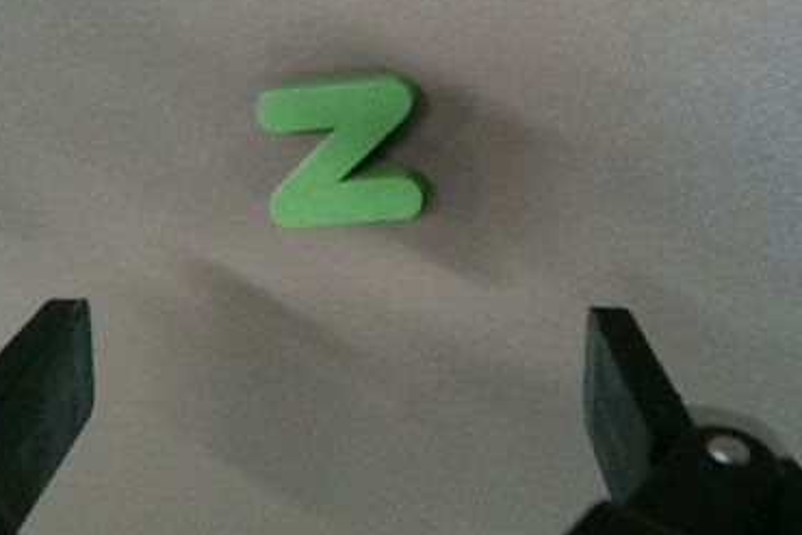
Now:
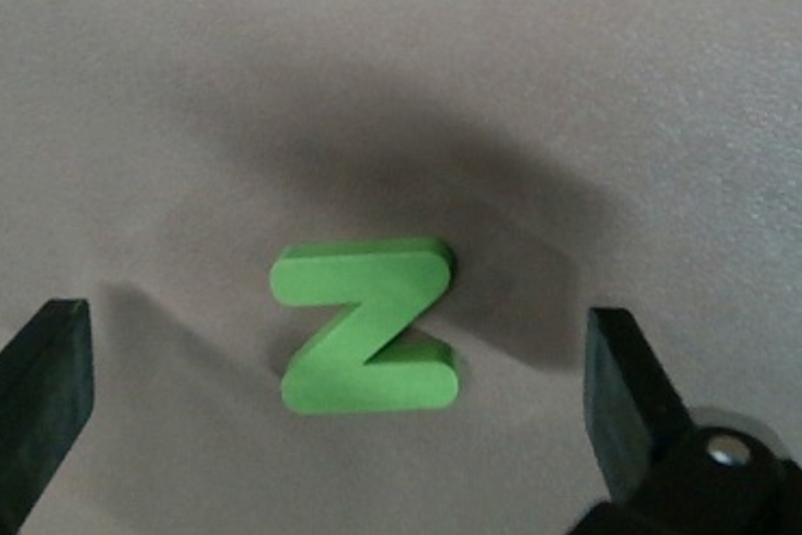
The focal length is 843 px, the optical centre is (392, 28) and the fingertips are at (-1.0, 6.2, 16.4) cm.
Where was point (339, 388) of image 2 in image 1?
[319, 203]
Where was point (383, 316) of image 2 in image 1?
[355, 136]
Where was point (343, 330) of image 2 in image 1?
[321, 151]
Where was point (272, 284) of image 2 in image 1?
[258, 116]
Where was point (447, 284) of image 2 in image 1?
[410, 110]
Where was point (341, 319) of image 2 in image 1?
[319, 142]
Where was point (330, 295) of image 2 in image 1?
[309, 122]
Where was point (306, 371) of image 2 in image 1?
[290, 189]
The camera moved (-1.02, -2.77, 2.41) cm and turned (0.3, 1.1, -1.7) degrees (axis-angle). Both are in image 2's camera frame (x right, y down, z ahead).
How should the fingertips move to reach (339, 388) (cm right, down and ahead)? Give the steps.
In image 1: (319, 203)
Lens distortion: small
Corrected for the turn = (319, 203) rotated by (-0.3, -1.1, 1.7) degrees = (297, 205)
Disparity in y = 205 - 388 = -183 px
Pixels from centre = 205 - 28 = 177 px
Depth = (focal length × move down - pixels from centre × move ahead) / disparity = (843 × (-2.77) - 177 × 2.41) / (-183) = (-2335.11 - 426.57) / (-183) = -2761.68 / (-183) = 15.1 cm
Right of the camera = (x - centre x) × depth / focal length = (339 - 392) × 15.1 / 843 = -0.9 cm
Down from the camera = (y - centre y) × depth / focal length = (388 - 28) × 15.1 / 843 = 6.4 cm
From the fingertips = (right, down, depth) - fingertips = (-0.9, 6.4, 15.1) - (-1.0, 6.2, 16.4) = (0.1, 0.2, -1.3) cm
Between the fingers? yes
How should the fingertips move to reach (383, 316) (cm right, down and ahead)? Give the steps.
In image 1: (355, 136)
Lens distortion: small
Corrected for the turn = (355, 136) rotated by (-0.3, -1.1, 1.7) degrees = (335, 139)
Disparity in y = 139 - 316 = -177 px
Pixels from centre = 139 - 28 = 111 px
Depth = (focal length × move down - pixels from centre × move ahead) / disparity = (843 × (-2.77) - 111 × 2.41) / (-177) = (-2335.11 - 267.51) / (-177) = -2602.62 / (-177) = 14.7 cm
Right of the camera = (x - centre x) × depth / focal length = (383 - 392) × 14.7 / 843 = -0.2 cm
Down from the camera = (y - centre y) × depth / focal length = (316 - 28) × 14.7 / 843 = 5.0 cm
From the fingertips = (right, down, depth) - fingertips = (-0.2, 5.0, 14.7) - (-1.0, 6.2, 16.4) = (0.8, -1.2, -1.7) cm
Between the fingers? maybe
